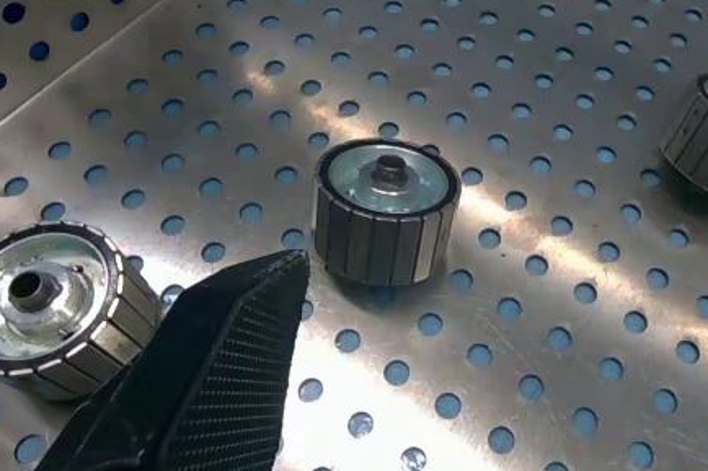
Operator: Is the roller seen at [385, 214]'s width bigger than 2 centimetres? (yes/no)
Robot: yes
